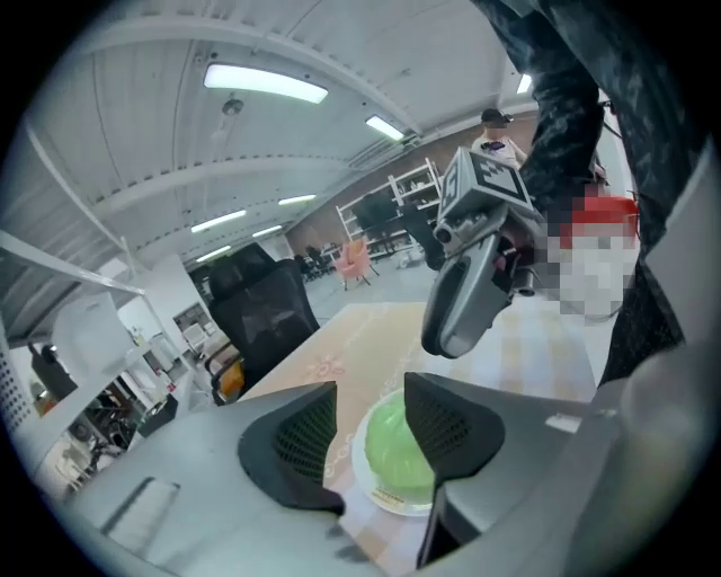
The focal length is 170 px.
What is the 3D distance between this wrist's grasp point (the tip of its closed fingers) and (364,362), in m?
0.224

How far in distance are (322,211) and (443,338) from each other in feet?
18.708

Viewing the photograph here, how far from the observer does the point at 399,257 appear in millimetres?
3772

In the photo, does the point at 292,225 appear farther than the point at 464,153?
Yes

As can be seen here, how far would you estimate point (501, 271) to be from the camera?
0.113 m

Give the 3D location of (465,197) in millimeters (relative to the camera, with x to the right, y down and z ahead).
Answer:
(89, -81, 124)

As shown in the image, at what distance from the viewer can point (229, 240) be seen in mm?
4349

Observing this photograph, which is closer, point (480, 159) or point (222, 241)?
point (480, 159)

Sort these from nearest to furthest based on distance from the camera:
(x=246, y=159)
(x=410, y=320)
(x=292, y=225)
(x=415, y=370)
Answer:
(x=415, y=370) < (x=410, y=320) < (x=246, y=159) < (x=292, y=225)

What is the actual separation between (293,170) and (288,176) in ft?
0.807

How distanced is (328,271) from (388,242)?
84.53 inches

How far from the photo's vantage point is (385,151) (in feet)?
10.913

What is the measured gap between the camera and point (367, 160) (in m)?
3.609

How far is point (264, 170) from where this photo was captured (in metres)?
2.490

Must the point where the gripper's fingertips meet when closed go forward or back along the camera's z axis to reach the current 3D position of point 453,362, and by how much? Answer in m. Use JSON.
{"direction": "forward", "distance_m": 0.127}

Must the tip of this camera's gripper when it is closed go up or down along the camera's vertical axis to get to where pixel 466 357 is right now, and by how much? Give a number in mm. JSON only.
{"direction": "down", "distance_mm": 52}

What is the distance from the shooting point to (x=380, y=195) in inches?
155.27

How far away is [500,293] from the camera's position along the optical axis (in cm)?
10.0

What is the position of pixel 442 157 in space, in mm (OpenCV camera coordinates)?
(1777, -3032, 3047)

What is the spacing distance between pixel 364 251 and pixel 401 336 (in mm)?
3144

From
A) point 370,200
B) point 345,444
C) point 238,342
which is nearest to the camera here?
point 345,444

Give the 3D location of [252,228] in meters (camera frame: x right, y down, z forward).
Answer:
(-3.479, -1.979, 4.610)

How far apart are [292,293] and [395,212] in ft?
12.635

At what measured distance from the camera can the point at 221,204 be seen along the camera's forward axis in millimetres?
2799

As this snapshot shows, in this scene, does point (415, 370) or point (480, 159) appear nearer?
point (480, 159)

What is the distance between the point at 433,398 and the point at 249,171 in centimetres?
351.2

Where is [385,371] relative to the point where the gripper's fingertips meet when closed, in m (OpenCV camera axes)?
(0.031, 0.086, 0.166)
